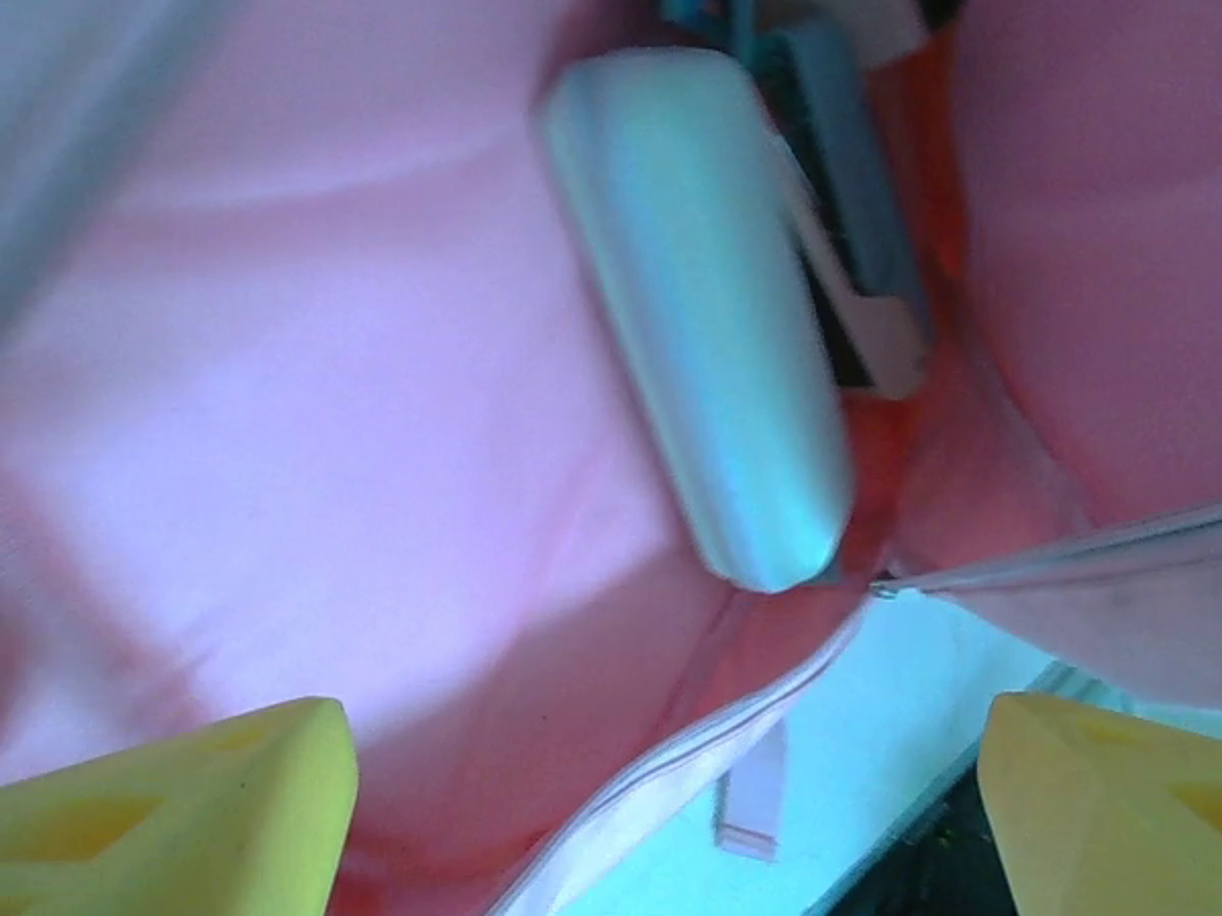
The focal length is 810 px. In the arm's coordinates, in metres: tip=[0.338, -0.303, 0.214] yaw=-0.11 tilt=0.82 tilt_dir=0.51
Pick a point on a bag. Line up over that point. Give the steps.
Bag: pixel (323, 443)
Spot straight below the gripper: (256, 559)
Error right in the image ≈ 0.018 m
Error up in the image ≈ 0.033 m
Image right, in the arm's axes = (cos(yaw), sin(yaw)) = (cos(-0.11), sin(-0.11)) = (0.994, -0.110)
Image up, in the arm's axes = (-sin(yaw), cos(yaw)) = (0.110, 0.994)
Move = error right · image right + error up · image up = 0.018 · (0.994, -0.110) + 0.033 · (0.110, 0.994) = (0.022, 0.031) m
Target = tip + move = (0.338, -0.303) + (0.022, 0.031) = (0.360, -0.272) m
Length of the move = √(0.022² + 0.031²) = 0.038 m
Lined up already (within 0.02 m)? 0.038 ≥ 0.02, so no
